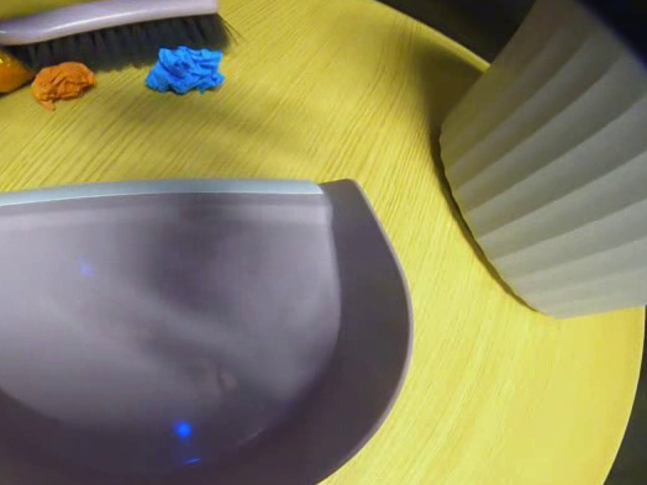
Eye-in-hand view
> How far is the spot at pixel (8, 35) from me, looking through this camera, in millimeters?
133 mm.
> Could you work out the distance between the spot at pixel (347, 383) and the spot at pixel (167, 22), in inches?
approx 9.1 in
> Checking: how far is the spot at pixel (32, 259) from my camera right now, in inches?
5.2 in or so.
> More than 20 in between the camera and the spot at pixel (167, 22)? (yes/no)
No
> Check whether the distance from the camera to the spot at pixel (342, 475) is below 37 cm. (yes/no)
Yes
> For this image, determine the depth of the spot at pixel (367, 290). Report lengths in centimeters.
17.0 cm or so.
